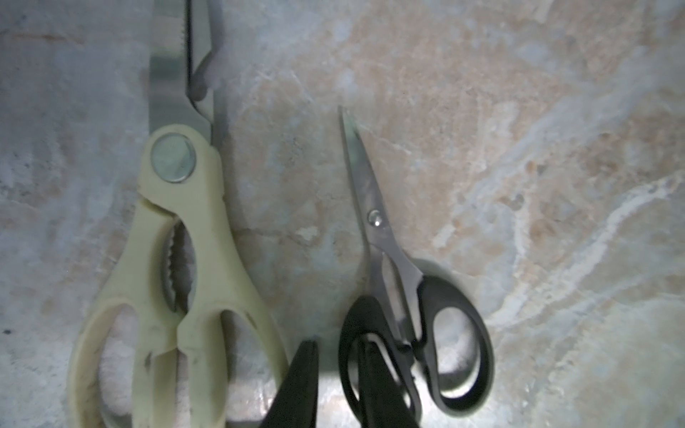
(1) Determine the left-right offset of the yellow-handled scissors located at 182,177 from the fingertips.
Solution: Left 0.054 metres
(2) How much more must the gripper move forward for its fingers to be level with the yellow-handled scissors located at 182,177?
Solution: 0.018 metres
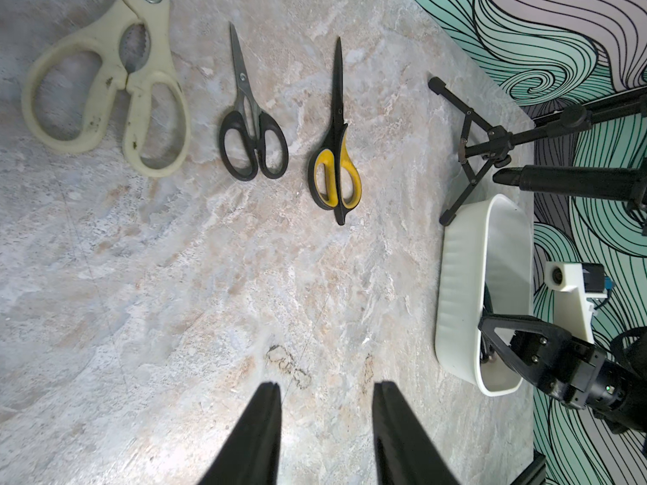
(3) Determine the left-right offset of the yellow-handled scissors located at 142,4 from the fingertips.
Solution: Left 0.118 metres
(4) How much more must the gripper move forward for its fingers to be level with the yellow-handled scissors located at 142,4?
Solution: 0.165 metres
